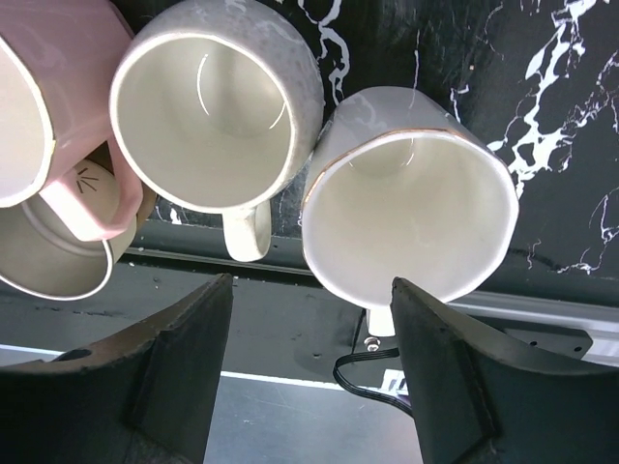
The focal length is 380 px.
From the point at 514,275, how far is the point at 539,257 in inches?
0.92

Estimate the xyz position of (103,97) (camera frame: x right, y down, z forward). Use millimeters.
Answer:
(-91, -60, 163)

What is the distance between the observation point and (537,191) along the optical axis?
0.259m

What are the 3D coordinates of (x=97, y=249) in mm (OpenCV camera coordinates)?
(-144, 9, 251)

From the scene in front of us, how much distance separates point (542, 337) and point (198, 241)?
0.297 meters

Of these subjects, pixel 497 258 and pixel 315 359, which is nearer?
pixel 497 258

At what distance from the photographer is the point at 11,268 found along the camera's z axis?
0.732 feet

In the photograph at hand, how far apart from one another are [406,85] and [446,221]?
9.3cm

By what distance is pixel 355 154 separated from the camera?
130 millimetres

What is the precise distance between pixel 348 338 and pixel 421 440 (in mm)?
235

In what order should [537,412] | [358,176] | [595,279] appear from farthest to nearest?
[595,279] → [358,176] → [537,412]

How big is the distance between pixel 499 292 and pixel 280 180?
0.235 m

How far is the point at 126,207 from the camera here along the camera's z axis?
0.196 metres

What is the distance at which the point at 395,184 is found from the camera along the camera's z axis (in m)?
0.237

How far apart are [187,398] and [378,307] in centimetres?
9.7

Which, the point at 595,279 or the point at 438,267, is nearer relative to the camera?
the point at 438,267

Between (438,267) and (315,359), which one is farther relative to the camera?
(315,359)

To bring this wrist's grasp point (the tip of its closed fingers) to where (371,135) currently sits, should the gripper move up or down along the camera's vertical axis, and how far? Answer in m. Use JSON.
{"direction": "up", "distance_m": 0.055}

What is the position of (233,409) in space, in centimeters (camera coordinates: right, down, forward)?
(-8.7, 18.9, 41.0)

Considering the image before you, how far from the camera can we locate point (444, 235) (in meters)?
0.182

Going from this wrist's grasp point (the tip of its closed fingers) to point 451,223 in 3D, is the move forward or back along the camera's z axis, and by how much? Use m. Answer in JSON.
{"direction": "forward", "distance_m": 0.032}

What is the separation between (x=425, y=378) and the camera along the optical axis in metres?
0.103

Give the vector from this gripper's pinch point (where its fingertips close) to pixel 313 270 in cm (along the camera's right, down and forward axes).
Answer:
(0.2, -0.5, 0.7)

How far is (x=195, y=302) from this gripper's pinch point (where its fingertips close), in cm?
5.0

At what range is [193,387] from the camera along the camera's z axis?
10.2 cm

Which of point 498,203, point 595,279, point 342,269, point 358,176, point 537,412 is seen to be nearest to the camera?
point 537,412

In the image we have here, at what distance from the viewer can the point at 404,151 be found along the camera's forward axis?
0.237 m
